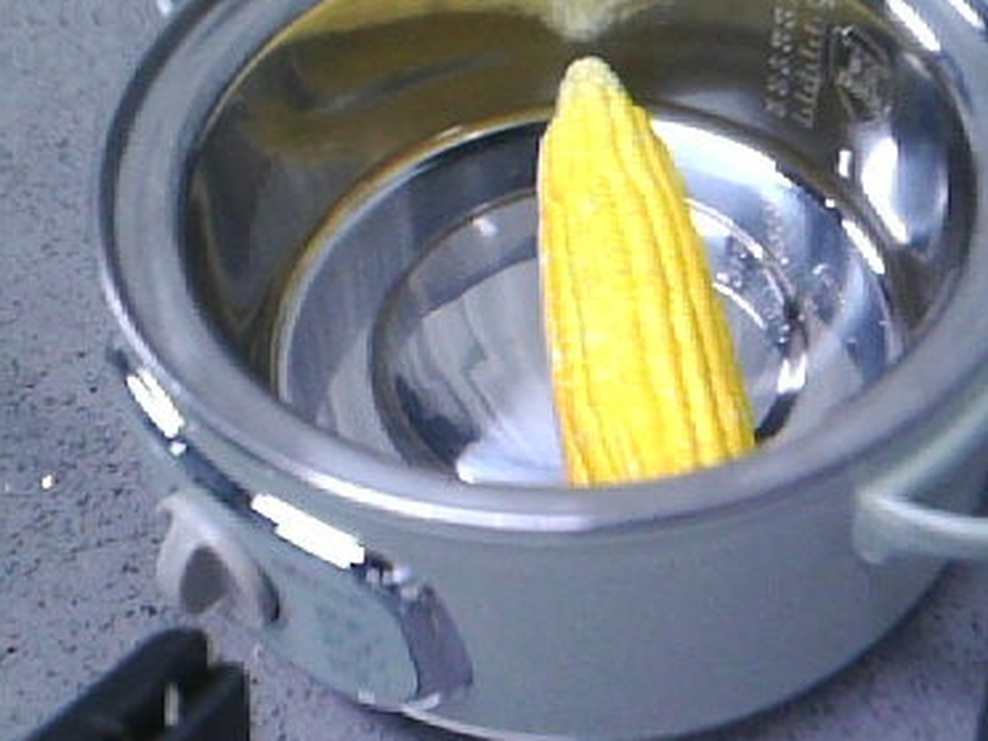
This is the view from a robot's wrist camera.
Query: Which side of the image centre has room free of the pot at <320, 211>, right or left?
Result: right
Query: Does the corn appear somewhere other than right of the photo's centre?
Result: no
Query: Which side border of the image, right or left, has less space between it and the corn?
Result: right
